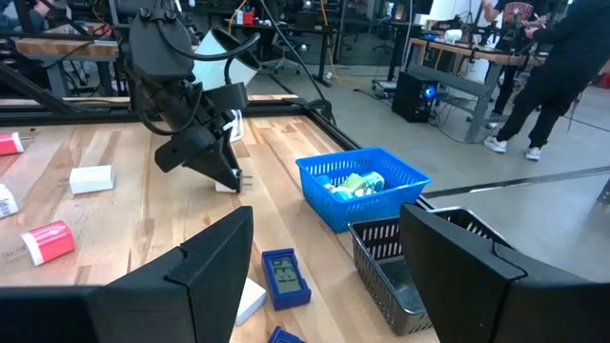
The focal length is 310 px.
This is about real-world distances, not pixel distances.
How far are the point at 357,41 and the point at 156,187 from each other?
4457mm

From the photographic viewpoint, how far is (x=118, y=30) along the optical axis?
34.3 centimetres

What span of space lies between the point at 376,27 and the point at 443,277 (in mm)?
4774

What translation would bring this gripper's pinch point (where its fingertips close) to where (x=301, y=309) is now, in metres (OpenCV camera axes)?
(-0.013, 0.109, 0.178)

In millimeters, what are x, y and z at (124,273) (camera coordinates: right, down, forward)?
(-178, 102, 306)

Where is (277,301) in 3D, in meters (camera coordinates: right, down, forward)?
(-0.024, 0.118, 0.280)

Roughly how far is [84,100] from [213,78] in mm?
361

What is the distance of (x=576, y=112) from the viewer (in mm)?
4535

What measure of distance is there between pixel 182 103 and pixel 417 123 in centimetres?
347.6

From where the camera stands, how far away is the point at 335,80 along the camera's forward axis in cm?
477.1

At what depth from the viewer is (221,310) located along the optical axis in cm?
7.7

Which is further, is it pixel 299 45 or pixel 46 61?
pixel 299 45

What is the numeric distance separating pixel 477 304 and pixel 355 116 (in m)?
3.569

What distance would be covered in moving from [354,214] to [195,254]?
31.8 cm

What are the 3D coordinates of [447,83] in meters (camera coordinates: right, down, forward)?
(1.498, -0.919, 3.224)

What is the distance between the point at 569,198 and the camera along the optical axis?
2275 mm

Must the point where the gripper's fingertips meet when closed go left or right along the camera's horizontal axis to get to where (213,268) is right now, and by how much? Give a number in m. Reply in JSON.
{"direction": "left", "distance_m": 0.031}

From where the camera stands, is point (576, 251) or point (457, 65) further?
point (457, 65)

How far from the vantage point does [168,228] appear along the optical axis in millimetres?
372

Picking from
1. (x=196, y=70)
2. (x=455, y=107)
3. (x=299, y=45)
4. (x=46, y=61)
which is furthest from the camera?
(x=299, y=45)

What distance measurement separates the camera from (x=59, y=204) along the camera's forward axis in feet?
1.288

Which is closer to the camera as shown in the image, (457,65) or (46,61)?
(46,61)

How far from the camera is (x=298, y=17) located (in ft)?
12.901

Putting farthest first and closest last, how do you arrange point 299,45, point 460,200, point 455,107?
point 299,45
point 455,107
point 460,200

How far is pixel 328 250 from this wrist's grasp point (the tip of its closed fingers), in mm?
263

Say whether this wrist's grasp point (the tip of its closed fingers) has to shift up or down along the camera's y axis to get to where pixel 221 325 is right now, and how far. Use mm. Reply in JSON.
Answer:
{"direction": "down", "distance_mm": 20}

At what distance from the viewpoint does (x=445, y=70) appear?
141.60 inches
